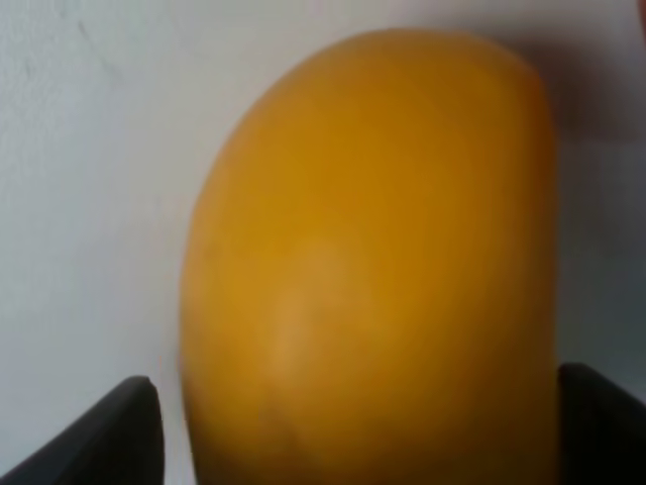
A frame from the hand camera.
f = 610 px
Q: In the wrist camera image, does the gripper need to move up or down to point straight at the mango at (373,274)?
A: To be aimed dead at the mango at (373,274), I should move in my camera view up.
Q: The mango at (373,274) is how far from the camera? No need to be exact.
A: The mango at (373,274) sits 8 cm from the camera.
